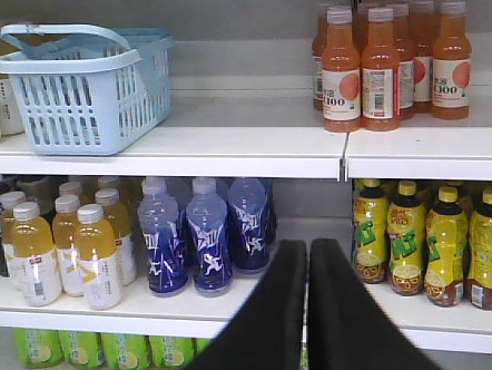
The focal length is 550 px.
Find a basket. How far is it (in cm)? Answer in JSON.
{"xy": [92, 89], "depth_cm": 80.4}
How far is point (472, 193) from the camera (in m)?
0.92
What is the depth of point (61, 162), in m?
0.86
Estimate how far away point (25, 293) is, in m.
0.98
